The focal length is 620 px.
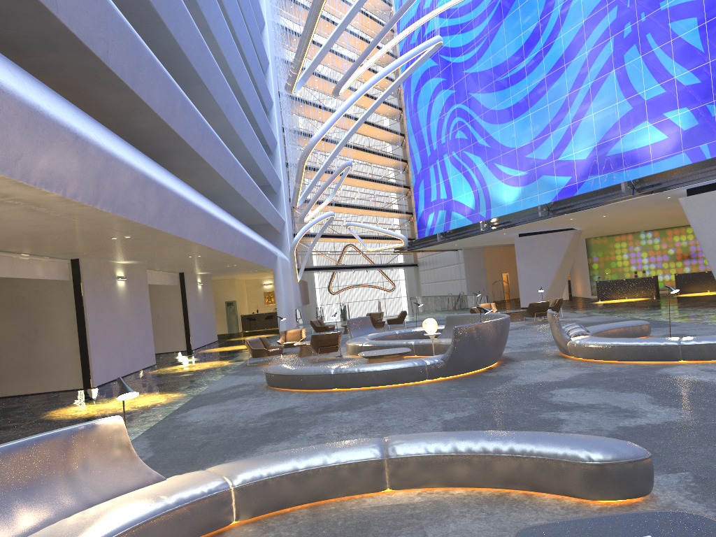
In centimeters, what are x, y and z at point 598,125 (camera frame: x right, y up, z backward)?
(973, 663, -2504)

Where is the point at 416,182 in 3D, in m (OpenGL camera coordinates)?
(3.95, 7.27, -41.91)

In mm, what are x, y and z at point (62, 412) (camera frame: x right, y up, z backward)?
(-5950, -2481, -12481)

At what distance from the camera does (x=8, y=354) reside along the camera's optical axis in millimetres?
16260

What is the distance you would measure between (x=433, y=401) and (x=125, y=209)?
5.96 m

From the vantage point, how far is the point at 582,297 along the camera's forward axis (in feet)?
131

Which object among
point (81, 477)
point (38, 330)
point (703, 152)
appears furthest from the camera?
point (703, 152)

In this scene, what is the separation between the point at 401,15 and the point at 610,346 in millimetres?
15069

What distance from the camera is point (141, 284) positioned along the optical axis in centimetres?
2102

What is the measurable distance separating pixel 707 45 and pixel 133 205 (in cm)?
1896

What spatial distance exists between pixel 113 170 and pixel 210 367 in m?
10.3

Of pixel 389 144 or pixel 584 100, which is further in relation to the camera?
pixel 389 144

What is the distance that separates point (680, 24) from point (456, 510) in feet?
71.3

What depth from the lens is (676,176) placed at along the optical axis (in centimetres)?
1979

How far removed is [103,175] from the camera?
9.09 m

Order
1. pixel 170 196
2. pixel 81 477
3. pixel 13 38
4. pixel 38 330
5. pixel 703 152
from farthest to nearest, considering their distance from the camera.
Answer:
pixel 703 152 → pixel 38 330 → pixel 170 196 → pixel 13 38 → pixel 81 477

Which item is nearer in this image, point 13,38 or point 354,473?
point 354,473

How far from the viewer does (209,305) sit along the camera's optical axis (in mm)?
31321

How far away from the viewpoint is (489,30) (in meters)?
31.9

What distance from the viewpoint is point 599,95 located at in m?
24.8

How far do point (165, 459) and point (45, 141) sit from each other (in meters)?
4.06

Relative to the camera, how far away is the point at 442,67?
3697cm

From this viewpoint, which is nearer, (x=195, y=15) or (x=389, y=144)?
(x=195, y=15)
